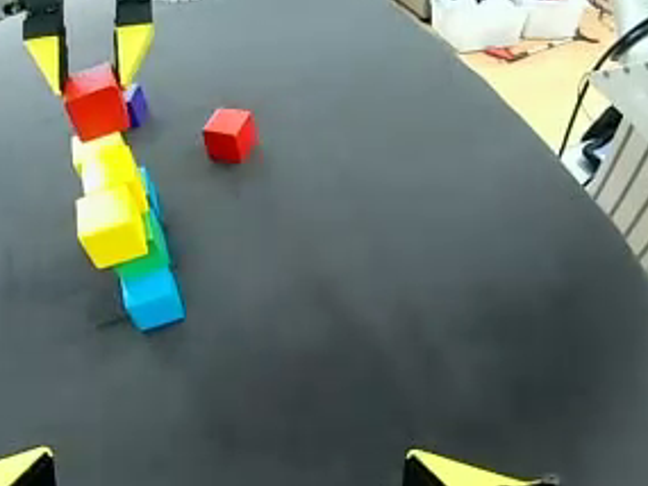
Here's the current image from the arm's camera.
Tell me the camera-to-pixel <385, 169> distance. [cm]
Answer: 37.6 cm
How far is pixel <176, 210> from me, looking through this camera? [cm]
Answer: 35.2 cm
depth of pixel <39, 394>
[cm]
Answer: 25.9 cm
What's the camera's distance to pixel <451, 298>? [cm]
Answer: 30.7 cm
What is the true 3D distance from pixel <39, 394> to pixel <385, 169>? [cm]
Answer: 30.2 cm
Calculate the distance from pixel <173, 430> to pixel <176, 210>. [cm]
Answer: 17.0 cm
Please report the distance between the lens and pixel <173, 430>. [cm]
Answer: 25.2 cm
